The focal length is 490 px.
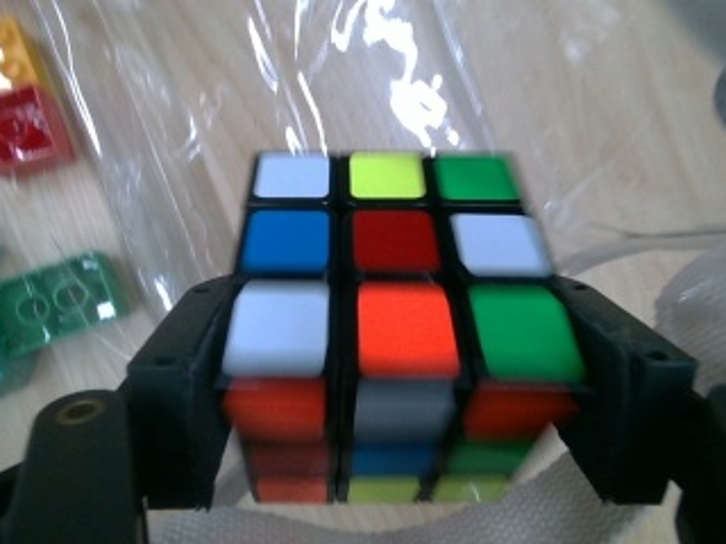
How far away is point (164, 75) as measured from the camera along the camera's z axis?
0.236 m

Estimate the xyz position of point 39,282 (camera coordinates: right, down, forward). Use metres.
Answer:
(-0.137, 0.004, 0.202)

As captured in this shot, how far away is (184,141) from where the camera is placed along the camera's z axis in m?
0.237

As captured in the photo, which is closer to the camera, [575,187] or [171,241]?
[171,241]

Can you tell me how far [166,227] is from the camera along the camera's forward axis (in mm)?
235

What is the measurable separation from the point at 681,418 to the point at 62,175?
0.825 ft

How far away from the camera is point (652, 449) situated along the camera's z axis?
6.8 centimetres

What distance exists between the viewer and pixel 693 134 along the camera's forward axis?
0.975 feet

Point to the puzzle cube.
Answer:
[395, 329]

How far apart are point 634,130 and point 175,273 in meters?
0.265

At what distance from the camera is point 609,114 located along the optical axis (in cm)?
28.6

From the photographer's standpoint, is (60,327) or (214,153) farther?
(214,153)

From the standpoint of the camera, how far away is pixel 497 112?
27.1 cm

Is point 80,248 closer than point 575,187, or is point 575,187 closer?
point 80,248

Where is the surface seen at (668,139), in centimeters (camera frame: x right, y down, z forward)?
(17.8, -7.7, 29.4)

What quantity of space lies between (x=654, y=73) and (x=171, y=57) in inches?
10.61

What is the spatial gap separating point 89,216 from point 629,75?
0.302 metres

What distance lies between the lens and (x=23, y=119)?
203 mm
